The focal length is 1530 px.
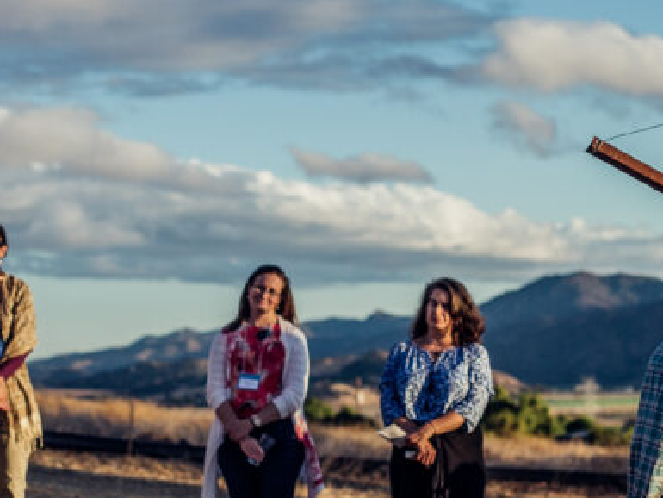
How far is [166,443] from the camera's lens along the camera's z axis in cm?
2191

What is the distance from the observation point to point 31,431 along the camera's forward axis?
8895 millimetres

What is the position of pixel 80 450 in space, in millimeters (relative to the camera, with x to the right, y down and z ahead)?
(-3324, 2673, 20348)

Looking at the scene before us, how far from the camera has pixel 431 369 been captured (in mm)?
8290

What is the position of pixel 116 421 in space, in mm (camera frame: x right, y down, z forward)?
(-3987, 3203, 28515)

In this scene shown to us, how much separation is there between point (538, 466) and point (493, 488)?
195 inches

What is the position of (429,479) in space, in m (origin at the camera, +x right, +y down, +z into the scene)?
(0.53, 1.24, 8.21)

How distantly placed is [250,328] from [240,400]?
1.36ft

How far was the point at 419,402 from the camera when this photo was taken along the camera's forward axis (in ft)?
27.1

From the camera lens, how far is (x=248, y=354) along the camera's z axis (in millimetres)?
8722

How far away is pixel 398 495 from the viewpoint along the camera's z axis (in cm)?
834

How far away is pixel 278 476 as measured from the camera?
28.2 ft

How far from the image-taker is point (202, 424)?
28.2 meters

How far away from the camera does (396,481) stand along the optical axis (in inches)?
328
